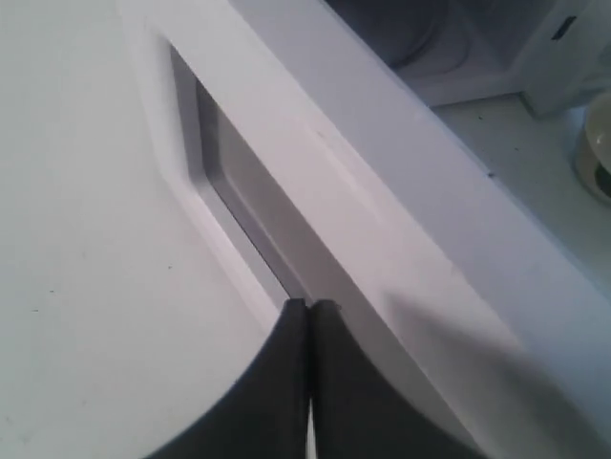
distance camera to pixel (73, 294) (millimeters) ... 340
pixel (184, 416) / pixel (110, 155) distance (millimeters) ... 223
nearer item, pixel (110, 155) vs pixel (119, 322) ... pixel (119, 322)
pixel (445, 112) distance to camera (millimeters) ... 462
